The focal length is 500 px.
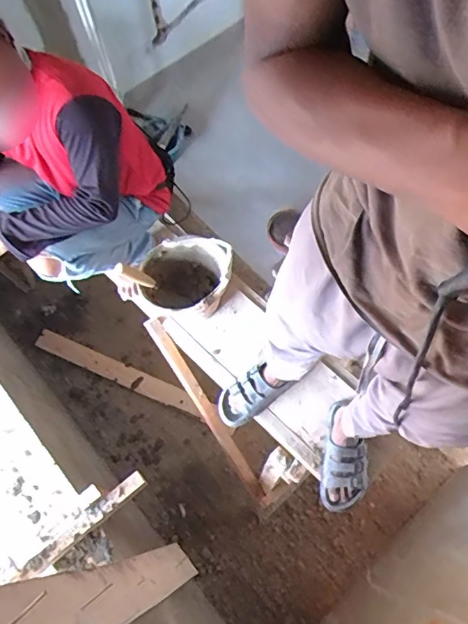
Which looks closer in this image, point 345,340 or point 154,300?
point 345,340

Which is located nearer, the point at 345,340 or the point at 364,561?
the point at 345,340

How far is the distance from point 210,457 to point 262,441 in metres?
0.25

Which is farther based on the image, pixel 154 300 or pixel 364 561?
pixel 364 561

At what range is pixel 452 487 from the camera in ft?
6.13

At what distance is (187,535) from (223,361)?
1031mm

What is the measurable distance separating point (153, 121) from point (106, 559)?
2133mm

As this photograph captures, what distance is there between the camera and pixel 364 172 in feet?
1.05

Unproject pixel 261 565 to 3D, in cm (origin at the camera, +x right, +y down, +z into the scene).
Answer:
(11.2, 103.5, 203.5)

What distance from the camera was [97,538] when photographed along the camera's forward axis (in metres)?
1.30

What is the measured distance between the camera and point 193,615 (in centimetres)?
164.2

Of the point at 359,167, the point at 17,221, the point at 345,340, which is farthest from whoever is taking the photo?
the point at 17,221

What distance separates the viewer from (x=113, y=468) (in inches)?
82.75

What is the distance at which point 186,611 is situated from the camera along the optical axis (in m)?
1.67

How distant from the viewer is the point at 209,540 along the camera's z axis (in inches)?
82.29

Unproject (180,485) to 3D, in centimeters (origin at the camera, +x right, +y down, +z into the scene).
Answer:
(-23.6, 75.8, 218.1)

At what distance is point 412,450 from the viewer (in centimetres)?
218.2

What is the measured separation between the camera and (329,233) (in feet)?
1.84

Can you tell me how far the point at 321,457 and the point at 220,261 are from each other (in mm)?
586

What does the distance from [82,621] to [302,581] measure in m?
1.37

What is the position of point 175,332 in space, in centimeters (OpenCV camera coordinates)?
(-17.6, 6.1, 149.1)

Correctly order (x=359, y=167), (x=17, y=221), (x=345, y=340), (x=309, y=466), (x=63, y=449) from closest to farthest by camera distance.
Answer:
(x=359, y=167)
(x=345, y=340)
(x=17, y=221)
(x=309, y=466)
(x=63, y=449)

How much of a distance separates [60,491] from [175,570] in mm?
564
